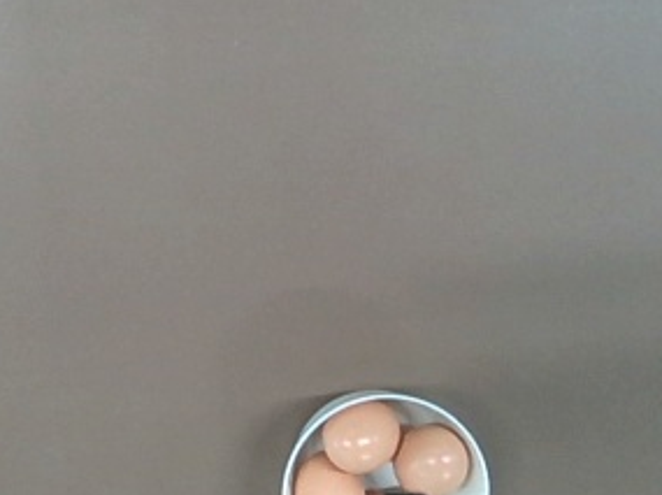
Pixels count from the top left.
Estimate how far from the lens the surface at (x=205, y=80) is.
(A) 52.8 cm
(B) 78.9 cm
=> A
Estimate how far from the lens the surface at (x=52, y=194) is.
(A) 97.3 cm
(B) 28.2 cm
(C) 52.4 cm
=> C
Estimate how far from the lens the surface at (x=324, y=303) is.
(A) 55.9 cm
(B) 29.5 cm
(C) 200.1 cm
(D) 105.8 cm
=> A
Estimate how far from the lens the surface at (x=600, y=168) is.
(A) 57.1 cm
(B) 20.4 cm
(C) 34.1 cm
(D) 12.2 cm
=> A
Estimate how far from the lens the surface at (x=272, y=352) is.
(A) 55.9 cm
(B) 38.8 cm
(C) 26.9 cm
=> A
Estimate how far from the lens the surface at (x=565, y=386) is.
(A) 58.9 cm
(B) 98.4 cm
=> A
